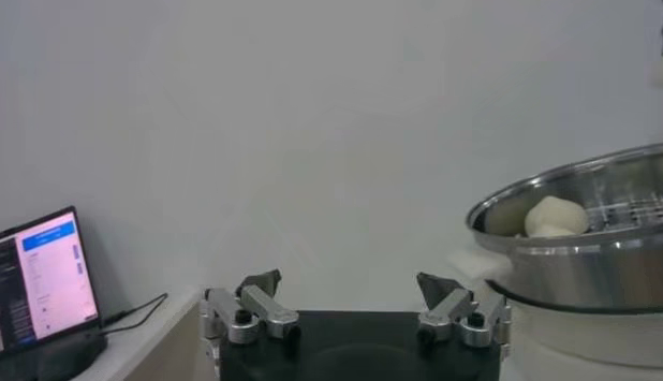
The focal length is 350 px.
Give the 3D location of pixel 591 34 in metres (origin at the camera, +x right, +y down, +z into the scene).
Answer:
(0.506, -0.302, 0.673)

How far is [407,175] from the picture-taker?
703 millimetres

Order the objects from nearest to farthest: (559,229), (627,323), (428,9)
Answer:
(627,323) → (559,229) → (428,9)

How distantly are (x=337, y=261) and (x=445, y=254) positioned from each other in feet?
0.726

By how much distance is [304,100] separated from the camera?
69.3 centimetres

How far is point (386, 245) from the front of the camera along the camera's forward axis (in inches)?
28.18

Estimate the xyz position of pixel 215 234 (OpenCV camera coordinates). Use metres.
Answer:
(-0.238, 0.090, 0.725)

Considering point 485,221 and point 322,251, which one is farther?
point 322,251

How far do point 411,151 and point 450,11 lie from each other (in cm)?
27.9

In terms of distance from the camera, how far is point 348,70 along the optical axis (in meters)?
0.687

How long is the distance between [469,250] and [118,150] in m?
0.682

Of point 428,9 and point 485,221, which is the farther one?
point 428,9

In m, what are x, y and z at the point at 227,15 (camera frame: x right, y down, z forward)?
(-0.201, -0.338, 0.683)

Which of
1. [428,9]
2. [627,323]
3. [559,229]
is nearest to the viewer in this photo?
[627,323]

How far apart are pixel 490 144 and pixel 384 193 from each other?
232 mm

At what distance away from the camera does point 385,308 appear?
0.727 meters

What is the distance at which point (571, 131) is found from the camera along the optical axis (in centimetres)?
68.9

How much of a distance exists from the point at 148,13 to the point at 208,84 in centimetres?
17.8

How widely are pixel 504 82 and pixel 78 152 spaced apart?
0.865m

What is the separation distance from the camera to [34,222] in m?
0.709

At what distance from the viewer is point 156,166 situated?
71.5 cm

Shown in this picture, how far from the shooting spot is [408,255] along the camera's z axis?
717 mm

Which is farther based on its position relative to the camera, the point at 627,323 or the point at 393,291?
the point at 393,291
